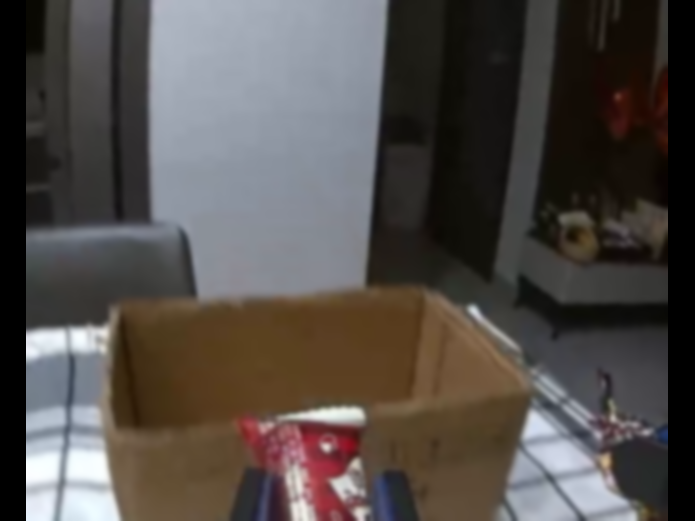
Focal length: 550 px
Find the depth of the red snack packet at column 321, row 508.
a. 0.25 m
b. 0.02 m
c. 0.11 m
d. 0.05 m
c
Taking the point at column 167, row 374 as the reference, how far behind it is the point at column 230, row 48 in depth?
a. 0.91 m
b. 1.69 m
a
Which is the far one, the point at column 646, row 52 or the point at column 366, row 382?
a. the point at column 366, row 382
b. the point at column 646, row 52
b
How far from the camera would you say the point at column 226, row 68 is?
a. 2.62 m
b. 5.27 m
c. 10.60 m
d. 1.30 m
d
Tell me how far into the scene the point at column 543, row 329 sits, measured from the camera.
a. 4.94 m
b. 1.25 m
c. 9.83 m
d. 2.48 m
d
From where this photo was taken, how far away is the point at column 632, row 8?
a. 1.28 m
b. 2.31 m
b
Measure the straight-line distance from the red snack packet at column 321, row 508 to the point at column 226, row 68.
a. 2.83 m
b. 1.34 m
b
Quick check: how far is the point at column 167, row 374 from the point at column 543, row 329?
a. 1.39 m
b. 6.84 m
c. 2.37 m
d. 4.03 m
c
